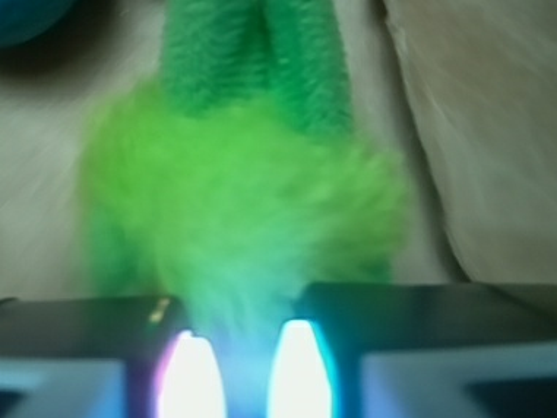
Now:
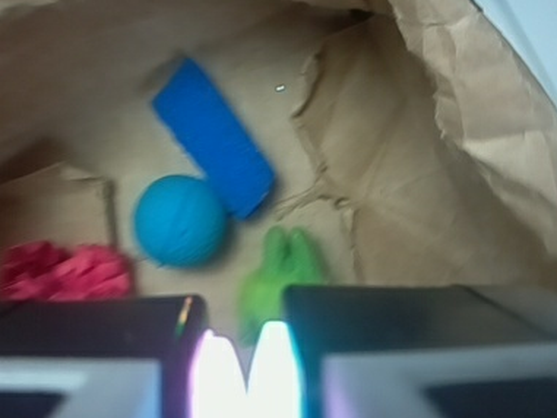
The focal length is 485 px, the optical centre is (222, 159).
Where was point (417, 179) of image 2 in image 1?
out of view
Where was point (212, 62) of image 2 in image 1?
out of view
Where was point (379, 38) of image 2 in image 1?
out of view
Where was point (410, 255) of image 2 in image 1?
[512, 71]
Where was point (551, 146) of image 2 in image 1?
out of view
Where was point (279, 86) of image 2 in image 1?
out of view
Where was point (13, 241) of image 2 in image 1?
out of view
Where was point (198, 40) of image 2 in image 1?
out of view
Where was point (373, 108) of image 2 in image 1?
out of view
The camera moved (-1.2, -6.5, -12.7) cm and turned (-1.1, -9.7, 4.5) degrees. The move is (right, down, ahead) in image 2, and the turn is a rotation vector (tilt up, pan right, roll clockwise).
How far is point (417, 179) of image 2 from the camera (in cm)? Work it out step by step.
Same point in image 1: out of view, so can't triangulate
Depth by eye: about 21.3 cm
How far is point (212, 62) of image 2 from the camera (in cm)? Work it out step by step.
Same point in image 1: out of view, so can't triangulate
Depth by eye: about 23.0 cm
